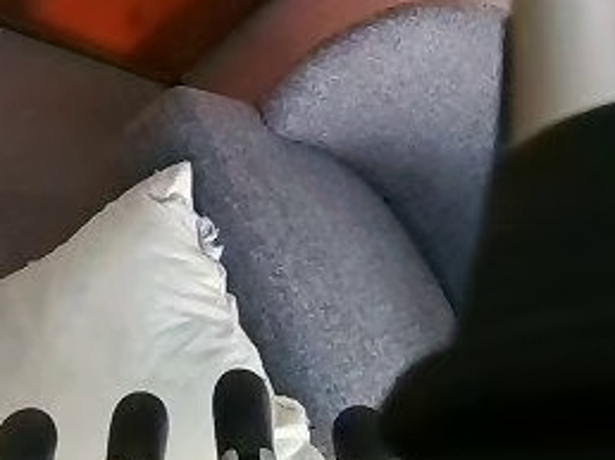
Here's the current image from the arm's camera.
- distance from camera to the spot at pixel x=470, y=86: 123.2 centimeters.
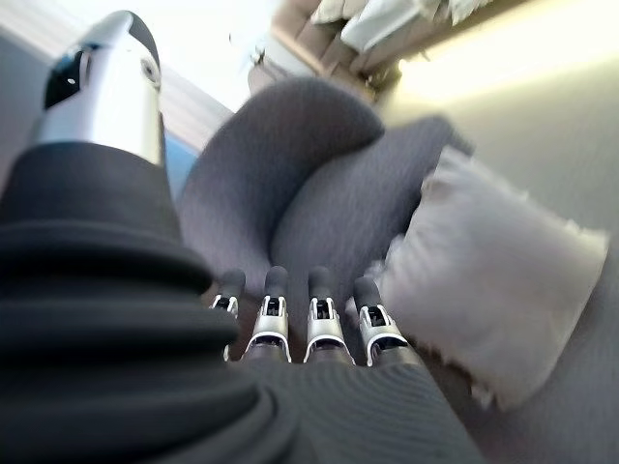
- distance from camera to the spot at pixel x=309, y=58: 223.4 centimeters.
